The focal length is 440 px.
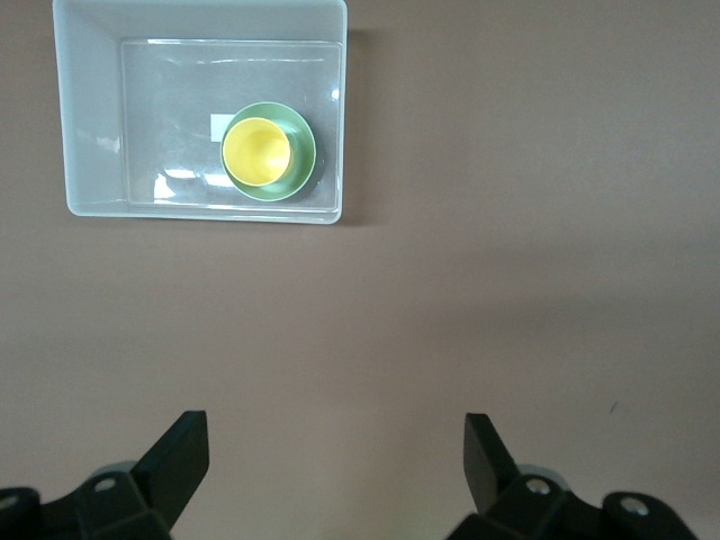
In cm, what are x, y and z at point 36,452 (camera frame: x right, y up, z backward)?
(-50.2, -27.3, -66.3)

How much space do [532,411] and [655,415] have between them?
6.85 inches

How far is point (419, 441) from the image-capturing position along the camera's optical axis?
0.636 m

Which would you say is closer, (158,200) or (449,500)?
(158,200)

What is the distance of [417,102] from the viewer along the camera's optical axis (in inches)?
22.20

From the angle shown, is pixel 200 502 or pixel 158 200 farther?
pixel 200 502

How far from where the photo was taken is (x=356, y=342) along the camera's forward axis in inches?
24.25

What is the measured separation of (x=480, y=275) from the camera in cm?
59.4

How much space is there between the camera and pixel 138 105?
0.577 m

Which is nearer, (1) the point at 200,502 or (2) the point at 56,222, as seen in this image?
(2) the point at 56,222

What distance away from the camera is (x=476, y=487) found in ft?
0.435

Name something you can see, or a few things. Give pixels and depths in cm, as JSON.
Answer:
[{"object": "bowl", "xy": [299, 169], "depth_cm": 52.5}, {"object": "box", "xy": [90, 113], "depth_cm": 53.5}, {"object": "cup", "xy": [255, 151], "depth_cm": 50.8}]

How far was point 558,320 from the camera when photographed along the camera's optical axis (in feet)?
1.968

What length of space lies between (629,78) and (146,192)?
2.136ft

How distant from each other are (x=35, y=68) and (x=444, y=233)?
58.9 cm

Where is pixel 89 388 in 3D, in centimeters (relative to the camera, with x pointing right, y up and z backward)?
(-40.8, -16.9, -64.3)

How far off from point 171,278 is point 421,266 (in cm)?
35.0

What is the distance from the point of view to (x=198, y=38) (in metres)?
0.560
